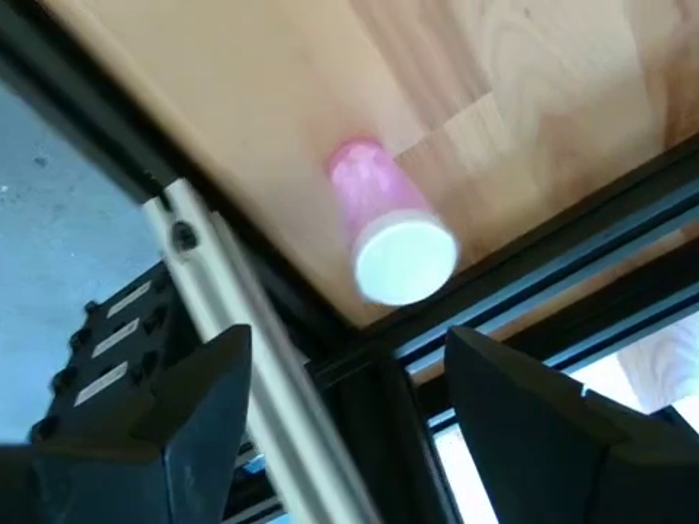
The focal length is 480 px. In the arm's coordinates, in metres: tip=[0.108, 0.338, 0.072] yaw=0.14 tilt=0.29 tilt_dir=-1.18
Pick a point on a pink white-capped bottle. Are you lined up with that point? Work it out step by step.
Pink white-capped bottle: at (377, 219)
Spot straight below the gripper: (324, 185)
Gap right in the picture ≈ 0.007 m
Gap up in the picture ≈ 0.017 m (as if seen from straight overhead; perspective puts the point's pixel below the landing spot)
Picture right, in the arm's axes = (cos(yaw), sin(yaw)) = (cos(0.14), sin(0.14)) = (0.990, 0.140)
Picture up, in the arm's axes = (-sin(yaw), cos(yaw)) = (-0.140, 0.990)
Move = gap right * picture right + gap up * picture up = 0.007 * (0.990, 0.140) + 0.017 * (-0.140, 0.990) = (0.005, 0.018) m
Goal = tip + move = (0.108, 0.338) + (0.005, 0.018) = (0.113, 0.356) m
Length of the move = sqrt(0.005^2 + 0.018^2) = 0.019 m
Lined up (within 0.02 m)? 0.019 < 0.02, so yes
